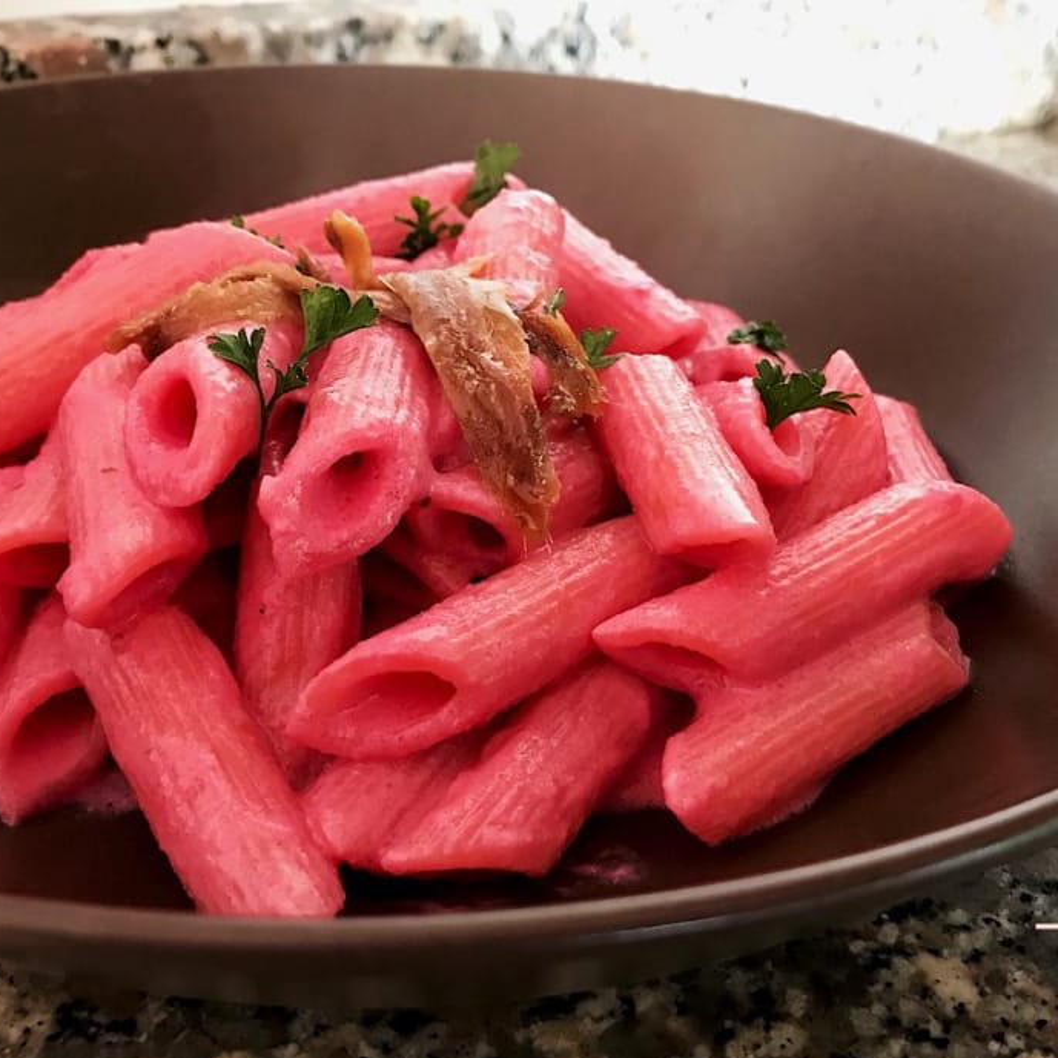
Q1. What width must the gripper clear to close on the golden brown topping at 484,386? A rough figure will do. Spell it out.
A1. eleven millimetres

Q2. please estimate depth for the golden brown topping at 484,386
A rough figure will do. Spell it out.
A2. two hundred sixty-six millimetres

